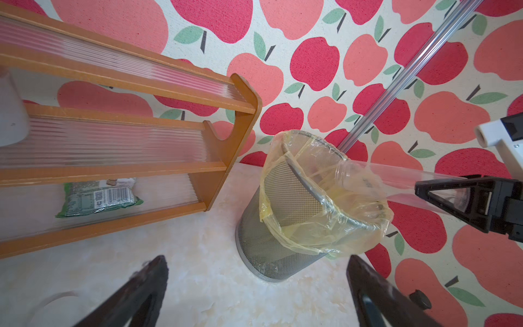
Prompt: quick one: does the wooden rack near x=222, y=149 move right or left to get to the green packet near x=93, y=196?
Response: left

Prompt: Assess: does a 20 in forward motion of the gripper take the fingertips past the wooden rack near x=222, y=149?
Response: yes

